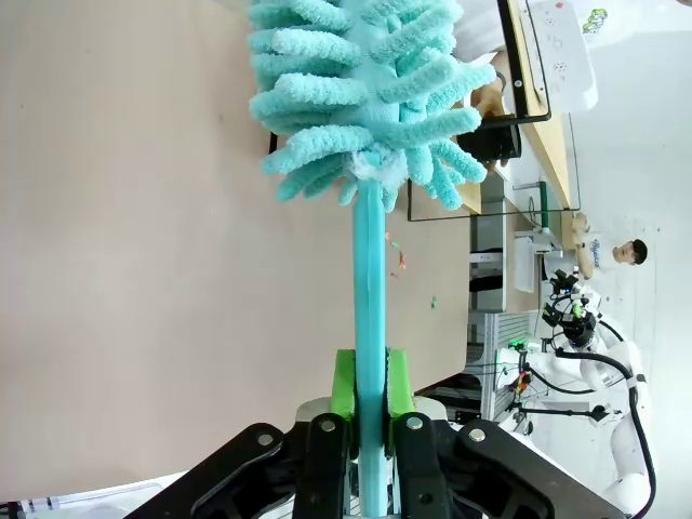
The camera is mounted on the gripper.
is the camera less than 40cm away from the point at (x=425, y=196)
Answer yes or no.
no
